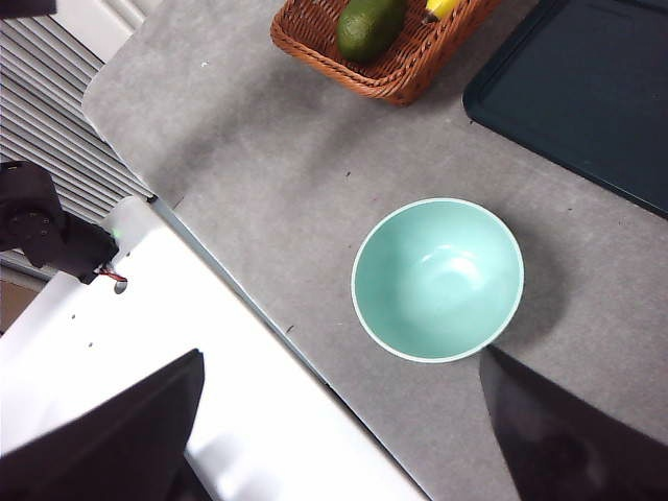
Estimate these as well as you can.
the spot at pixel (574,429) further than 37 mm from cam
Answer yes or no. Yes.
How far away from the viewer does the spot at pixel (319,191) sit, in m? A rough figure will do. Close to 0.46 m.
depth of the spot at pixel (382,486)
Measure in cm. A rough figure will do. Roughly 34 cm.
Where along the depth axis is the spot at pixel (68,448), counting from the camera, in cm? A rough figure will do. The depth is 8 cm.
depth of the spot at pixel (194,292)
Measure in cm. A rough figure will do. The camera is 48 cm from the spot at pixel (194,292).
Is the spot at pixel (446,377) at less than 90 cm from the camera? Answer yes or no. Yes.
